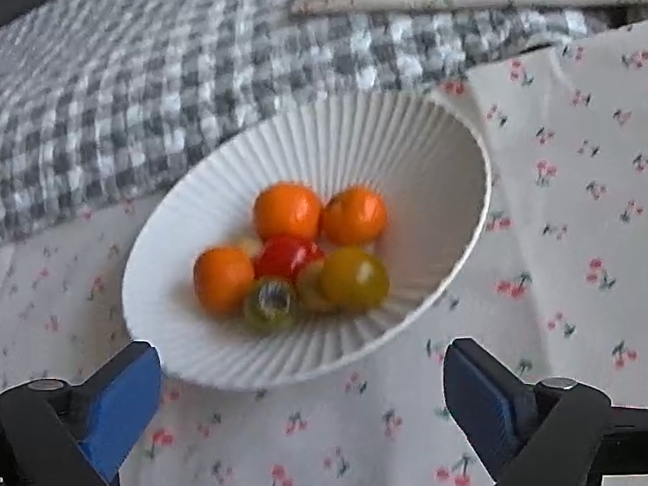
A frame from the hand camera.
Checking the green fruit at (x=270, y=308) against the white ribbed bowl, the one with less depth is the green fruit.
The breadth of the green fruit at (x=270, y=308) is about 2.6 cm.
